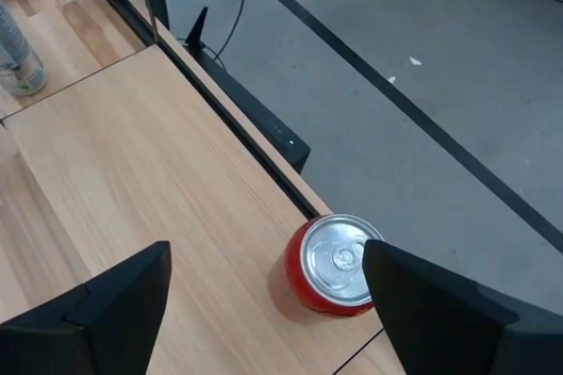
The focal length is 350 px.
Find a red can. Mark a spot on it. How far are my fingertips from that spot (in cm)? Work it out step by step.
Where the fingertips would meet: at (273, 253), depth ≈ 10.9 cm
Red can: at (325, 246), depth ≈ 20.8 cm
Forward = object depth − fingertip depth = 20.8 − 10.9 = 9.9 cm
Right of the fingertips ≈ 4.1 cm
Down from the fingertips ≈ 1.3 cm
Total distance = √(forward² + right² + down²) = √(9.9² + 4.1² + 1.3²) = 10.8 cm
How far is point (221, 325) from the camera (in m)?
0.301
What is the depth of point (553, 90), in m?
1.552
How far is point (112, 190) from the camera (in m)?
0.350
